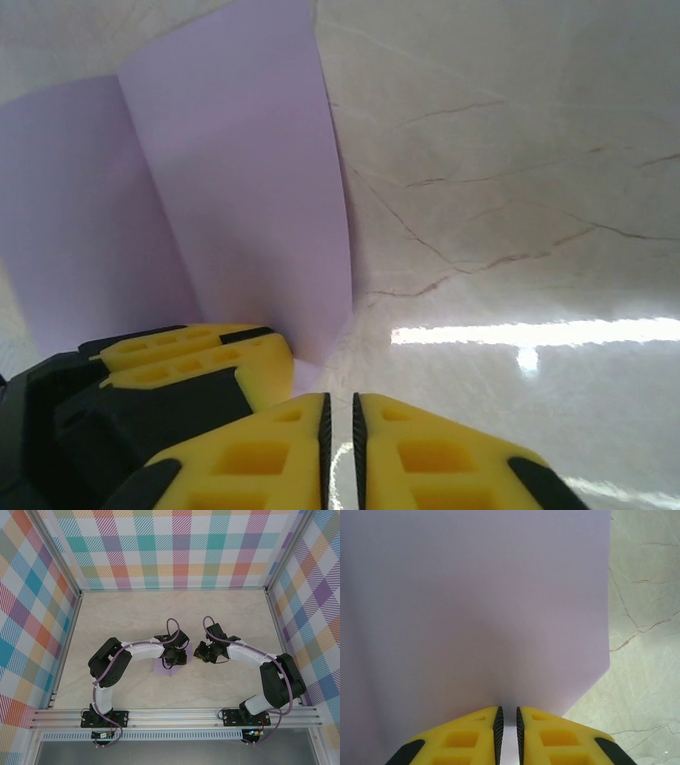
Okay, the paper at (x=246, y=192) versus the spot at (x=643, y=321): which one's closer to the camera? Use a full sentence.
Of the paper at (x=246, y=192) and the spot at (x=643, y=321), the camera is closer to the spot at (x=643, y=321).
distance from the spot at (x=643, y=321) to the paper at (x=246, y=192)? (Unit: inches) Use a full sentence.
Going straight from the spot at (x=643, y=321) to the paper at (x=246, y=192) covers 4.9 inches.
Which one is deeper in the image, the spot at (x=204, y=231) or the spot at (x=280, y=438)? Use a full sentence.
Depth comparison of the spot at (x=280, y=438) and the spot at (x=204, y=231): the farther is the spot at (x=204, y=231).
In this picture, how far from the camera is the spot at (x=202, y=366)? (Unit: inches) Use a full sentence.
The camera depth at the spot at (x=202, y=366) is 5.3 inches.
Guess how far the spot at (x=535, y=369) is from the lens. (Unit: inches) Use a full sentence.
The image puts the spot at (x=535, y=369) at a depth of 4.6 inches.
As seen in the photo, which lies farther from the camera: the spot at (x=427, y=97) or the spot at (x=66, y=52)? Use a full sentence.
In terms of distance to the camera, between the spot at (x=427, y=97) and the spot at (x=66, y=52) the larger belongs to the spot at (x=66, y=52).
